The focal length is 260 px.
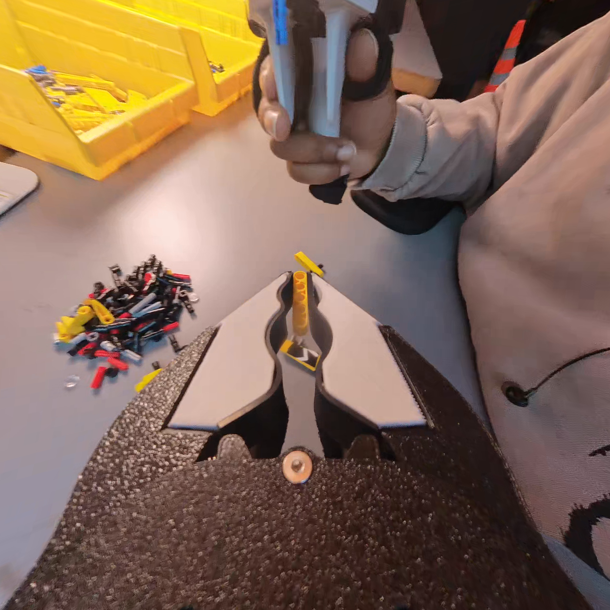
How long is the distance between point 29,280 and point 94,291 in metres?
0.063

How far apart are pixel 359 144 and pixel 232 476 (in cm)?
24.3

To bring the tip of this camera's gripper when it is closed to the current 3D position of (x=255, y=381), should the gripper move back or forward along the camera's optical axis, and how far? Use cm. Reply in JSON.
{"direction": "back", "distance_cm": 7.7}

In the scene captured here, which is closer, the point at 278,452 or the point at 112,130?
the point at 278,452

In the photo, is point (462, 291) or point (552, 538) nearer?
point (552, 538)

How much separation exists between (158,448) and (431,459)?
0.062 meters

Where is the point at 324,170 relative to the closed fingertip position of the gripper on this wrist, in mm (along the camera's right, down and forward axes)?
(15, -90, 45)

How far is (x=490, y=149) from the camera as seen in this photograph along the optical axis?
0.964 ft

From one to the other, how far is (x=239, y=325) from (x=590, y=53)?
1.217 ft

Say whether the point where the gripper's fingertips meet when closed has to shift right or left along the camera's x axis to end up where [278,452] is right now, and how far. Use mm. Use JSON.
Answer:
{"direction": "left", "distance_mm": 20}

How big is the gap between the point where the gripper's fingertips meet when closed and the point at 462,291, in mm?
217

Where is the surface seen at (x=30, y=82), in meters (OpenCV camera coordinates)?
(-0.227, -0.184, 0.212)

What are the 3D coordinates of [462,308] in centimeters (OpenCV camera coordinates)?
(17.6, 0.4, 28.5)

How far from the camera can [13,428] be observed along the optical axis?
17.0 cm

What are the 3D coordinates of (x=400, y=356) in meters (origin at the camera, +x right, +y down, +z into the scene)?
(0.031, 0.017, 0.084)

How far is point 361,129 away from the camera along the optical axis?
0.664ft

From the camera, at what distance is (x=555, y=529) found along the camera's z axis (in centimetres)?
16.0

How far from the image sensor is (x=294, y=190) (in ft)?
1.155

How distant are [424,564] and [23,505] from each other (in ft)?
0.759

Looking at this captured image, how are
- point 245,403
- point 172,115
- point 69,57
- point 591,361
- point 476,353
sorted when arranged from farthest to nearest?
point 69,57 → point 172,115 → point 476,353 → point 591,361 → point 245,403

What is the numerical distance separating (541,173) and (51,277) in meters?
0.453

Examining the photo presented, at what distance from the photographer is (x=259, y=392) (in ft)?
0.235

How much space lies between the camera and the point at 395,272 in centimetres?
29.9

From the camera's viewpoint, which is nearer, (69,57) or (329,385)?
(329,385)

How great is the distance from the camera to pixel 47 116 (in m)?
0.240

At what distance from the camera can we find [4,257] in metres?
0.233

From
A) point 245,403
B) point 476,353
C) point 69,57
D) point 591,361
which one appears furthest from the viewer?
point 69,57
